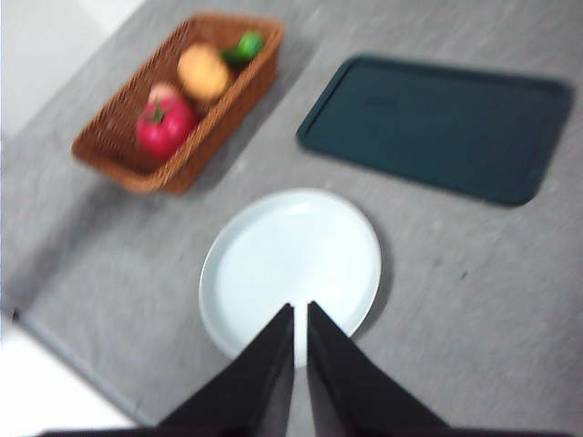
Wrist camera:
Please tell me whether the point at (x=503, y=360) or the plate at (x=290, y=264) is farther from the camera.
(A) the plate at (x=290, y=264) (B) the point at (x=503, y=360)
A
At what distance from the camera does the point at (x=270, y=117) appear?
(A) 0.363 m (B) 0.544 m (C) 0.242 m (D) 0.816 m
B
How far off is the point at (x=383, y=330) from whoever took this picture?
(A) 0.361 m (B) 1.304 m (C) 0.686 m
A
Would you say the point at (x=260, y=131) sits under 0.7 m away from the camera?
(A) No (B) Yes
B
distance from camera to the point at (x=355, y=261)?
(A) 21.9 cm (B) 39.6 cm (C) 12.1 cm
B
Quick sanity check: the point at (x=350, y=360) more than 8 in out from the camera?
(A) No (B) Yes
A
